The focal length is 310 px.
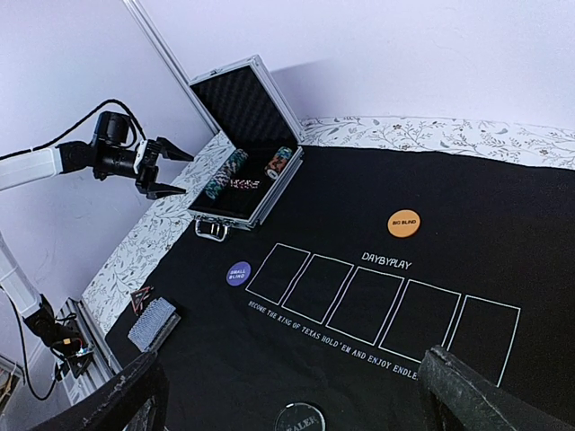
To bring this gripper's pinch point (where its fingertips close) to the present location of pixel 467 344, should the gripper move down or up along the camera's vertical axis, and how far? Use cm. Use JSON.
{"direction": "down", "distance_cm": 9.0}

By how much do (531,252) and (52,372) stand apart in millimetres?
983

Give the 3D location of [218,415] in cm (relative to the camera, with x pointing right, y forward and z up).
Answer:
(-9.3, 33.7, -26.6)

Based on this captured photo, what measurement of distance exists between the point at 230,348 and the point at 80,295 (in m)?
0.64

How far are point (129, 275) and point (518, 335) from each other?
0.74 meters

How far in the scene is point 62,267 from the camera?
2.301ft

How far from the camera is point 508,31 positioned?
13.19 inches

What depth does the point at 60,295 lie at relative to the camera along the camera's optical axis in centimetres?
70.0

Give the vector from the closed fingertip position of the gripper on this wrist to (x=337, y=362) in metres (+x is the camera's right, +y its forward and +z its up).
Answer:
(0.056, 0.237, -0.124)

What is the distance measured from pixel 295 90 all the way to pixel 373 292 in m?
0.53

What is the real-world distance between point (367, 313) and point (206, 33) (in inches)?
29.68

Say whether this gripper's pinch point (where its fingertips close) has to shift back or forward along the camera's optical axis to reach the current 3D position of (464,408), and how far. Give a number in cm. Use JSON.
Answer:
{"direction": "back", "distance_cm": 2.8}

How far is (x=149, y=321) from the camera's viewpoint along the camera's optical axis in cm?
47.5

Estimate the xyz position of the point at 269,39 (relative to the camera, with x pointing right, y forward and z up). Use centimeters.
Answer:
(-4.3, 61.8, 39.7)

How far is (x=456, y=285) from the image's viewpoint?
12.84 inches

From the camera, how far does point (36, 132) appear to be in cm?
59.1

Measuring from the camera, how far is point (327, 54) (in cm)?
57.7

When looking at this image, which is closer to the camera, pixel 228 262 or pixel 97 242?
pixel 228 262

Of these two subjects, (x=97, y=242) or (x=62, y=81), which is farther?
(x=97, y=242)

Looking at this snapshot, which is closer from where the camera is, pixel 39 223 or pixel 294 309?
pixel 294 309

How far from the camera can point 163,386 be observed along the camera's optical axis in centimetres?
9.5

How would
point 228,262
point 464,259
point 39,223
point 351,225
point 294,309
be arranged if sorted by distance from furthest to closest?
point 39,223, point 228,262, point 351,225, point 294,309, point 464,259

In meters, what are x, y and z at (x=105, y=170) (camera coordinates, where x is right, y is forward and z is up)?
(-0.370, 0.539, 0.088)

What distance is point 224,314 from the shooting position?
0.45 meters

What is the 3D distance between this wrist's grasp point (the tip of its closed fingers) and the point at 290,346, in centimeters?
30.3

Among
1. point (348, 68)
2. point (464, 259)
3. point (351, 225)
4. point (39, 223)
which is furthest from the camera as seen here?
point (39, 223)

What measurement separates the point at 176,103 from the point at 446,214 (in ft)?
2.80
